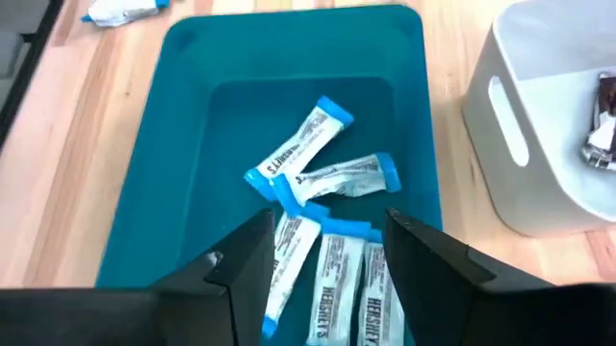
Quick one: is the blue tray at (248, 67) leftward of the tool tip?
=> Yep
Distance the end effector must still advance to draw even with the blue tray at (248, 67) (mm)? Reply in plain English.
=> Moving straight along its axis, the tool tip reaches the level of the blue tray at (248, 67) after 192mm.
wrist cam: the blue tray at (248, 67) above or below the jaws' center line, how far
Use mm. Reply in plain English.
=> For the arm to point straight at the blue tray at (248, 67), its up/down shift in the gripper's own frame is 44mm up.
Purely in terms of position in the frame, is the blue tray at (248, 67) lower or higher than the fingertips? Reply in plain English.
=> In the frame, the blue tray at (248, 67) appears higher than the fingertips.
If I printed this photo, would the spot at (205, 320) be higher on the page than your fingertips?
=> Nope.
